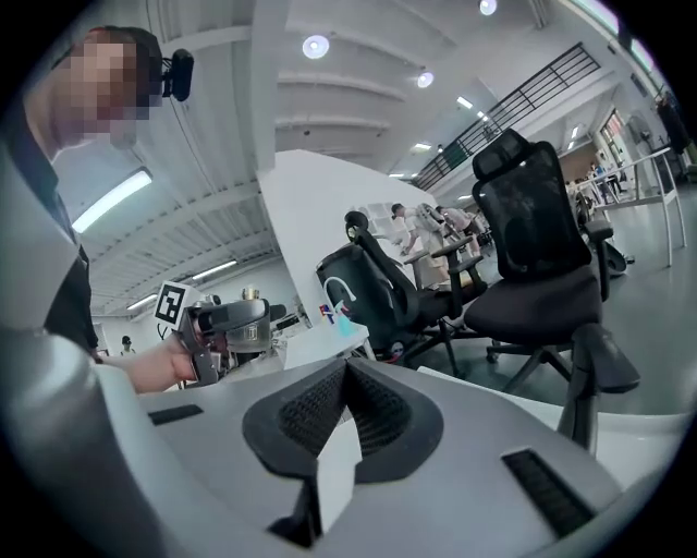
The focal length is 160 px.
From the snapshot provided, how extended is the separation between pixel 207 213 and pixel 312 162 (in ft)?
6.804

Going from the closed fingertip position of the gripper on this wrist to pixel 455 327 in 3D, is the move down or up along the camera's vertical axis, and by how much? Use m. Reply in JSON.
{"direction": "down", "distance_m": 0.231}

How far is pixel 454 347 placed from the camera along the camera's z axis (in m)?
1.019

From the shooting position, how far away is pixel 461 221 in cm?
272.0

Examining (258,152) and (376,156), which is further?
(376,156)

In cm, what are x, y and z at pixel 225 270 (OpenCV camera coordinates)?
(-324.7, -18.5, 385.6)

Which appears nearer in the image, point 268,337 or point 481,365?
point 268,337

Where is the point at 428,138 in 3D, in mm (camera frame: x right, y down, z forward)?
(2723, -4618, 4175)

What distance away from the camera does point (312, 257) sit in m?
1.871

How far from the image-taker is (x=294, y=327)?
1993 millimetres

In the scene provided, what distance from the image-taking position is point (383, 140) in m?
5.020

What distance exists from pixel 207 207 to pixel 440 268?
3.374m

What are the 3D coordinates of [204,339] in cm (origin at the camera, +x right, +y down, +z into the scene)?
(-19.7, 8.6, 17.8)

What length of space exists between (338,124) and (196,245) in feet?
17.068

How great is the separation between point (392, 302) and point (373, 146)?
676.6 cm

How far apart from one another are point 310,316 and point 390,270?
1150 millimetres

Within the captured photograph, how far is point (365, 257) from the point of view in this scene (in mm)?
1333

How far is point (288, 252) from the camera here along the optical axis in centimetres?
174.8

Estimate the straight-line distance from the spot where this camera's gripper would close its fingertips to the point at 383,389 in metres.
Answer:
0.045

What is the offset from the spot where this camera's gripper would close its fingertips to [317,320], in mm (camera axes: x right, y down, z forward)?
(-316, 425, 1665)

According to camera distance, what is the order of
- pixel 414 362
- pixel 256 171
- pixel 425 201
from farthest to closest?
pixel 425 201 → pixel 256 171 → pixel 414 362

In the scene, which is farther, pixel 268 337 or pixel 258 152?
pixel 258 152

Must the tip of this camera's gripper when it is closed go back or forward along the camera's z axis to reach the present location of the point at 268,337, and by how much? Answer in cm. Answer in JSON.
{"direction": "forward", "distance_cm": 11.0}

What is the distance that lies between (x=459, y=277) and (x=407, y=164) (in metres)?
6.531

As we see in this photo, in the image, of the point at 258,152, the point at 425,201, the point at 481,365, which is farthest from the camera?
the point at 425,201

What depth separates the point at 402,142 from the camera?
468.2cm

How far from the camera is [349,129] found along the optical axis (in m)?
4.310
